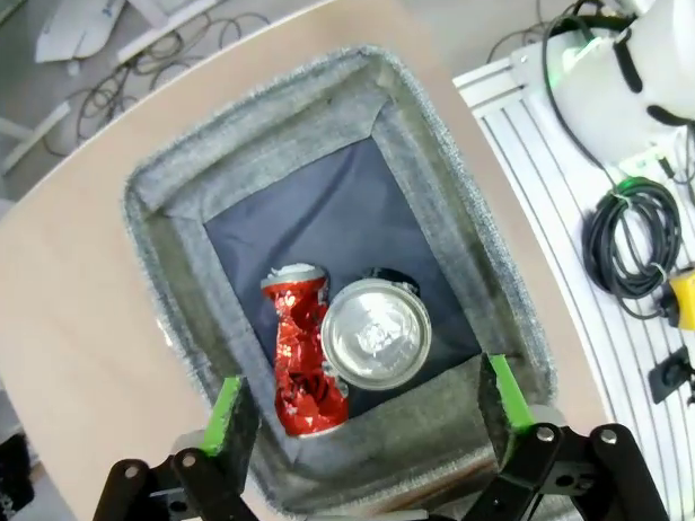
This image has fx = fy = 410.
In this picture, how far from the camera is the point at column 283, row 165 in centimeters?
I'd estimate 32.6 cm.
In this picture, how far from the camera is the point at column 362, row 458 in centimeters?
I'd estimate 30.8 cm.
In this picture, how far from the camera is the point at column 23, row 417 in centimeters?
I'd estimate 35.9 cm.
In this picture, how far from the camera is the point at column 175, row 504 in centimeters?
I'd estimate 9.1 cm.
In this picture, how far from the camera is the point at column 577, row 443 in centimeters?
I'd estimate 8.9 cm.
In this picture, how far from the camera is the point at column 439, row 108 in centimeters?
I'd estimate 32.9 cm.
